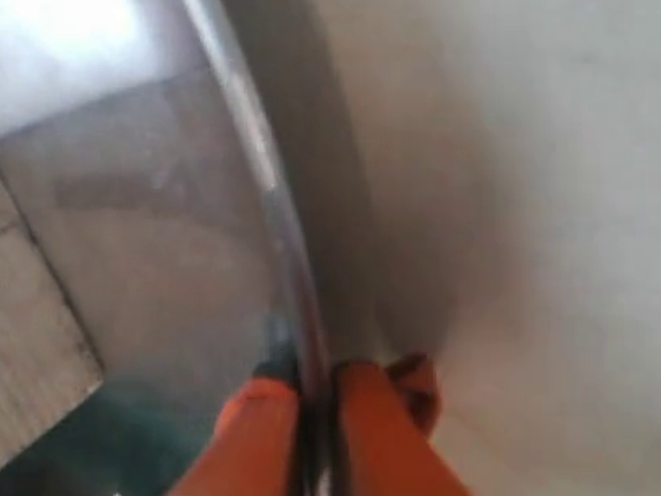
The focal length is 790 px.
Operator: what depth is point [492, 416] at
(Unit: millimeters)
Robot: 133
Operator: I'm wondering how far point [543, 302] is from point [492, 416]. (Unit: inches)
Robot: 1.0
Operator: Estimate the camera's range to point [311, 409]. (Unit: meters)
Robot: 0.105
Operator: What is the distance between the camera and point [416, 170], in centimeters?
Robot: 11.9
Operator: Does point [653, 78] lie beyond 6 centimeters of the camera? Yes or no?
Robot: Yes
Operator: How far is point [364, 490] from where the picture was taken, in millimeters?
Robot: 82
